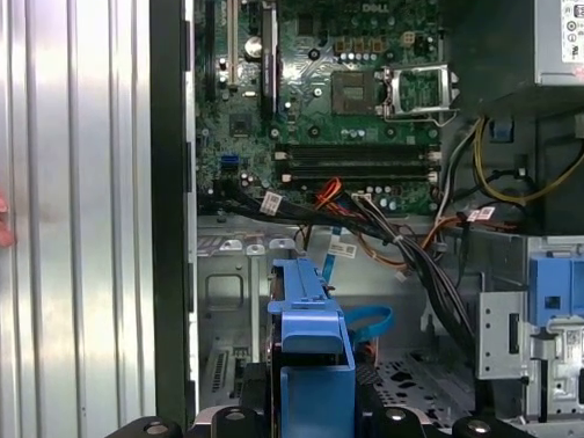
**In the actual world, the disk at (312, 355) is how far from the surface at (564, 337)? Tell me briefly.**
Estimated: 26.8cm.

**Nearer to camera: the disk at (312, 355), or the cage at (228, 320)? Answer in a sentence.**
The closer one is the disk.

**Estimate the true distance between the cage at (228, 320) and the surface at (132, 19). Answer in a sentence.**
It comes to 31.3cm.

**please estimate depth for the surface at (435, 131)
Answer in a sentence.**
Its depth is about 45.4cm.

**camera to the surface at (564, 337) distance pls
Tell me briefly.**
Roughly 32.3cm from the viewpoint.

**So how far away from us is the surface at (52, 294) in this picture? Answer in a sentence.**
It's roughly 44.7cm from the lens.

